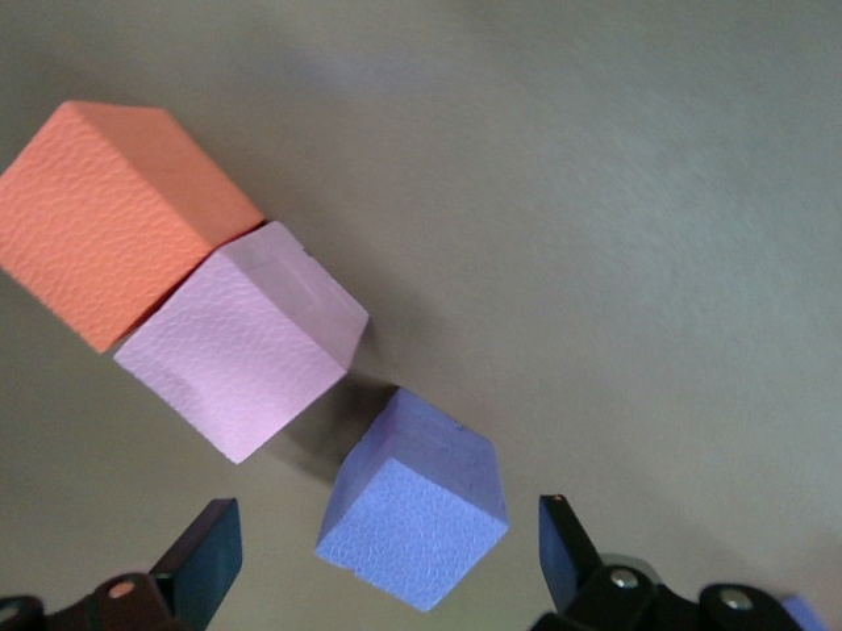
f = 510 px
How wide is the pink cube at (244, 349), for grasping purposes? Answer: Just about 8.1 centimeters.
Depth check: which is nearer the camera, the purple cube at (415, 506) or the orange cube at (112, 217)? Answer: That's the orange cube.
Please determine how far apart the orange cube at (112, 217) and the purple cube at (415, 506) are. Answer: I'd say 14.7 centimeters.
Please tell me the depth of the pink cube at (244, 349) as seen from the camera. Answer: Roughly 17.4 centimeters from the viewpoint.
